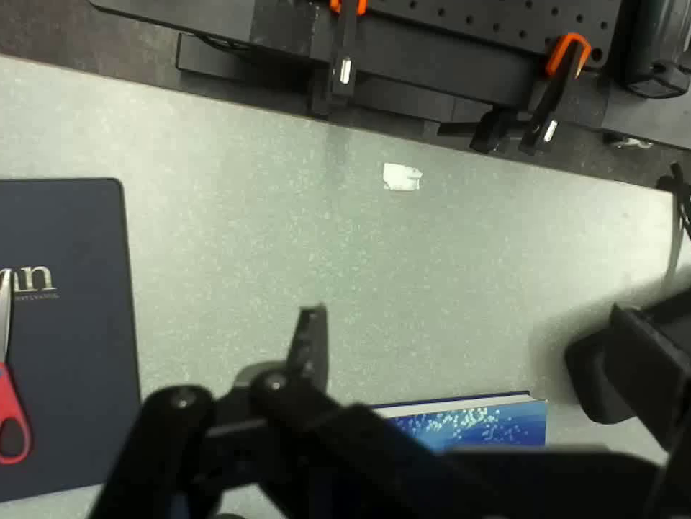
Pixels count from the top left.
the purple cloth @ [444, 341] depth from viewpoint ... not in view
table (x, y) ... [245, 253]
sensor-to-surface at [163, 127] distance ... 48.3 centimeters
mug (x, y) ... can't see any mug
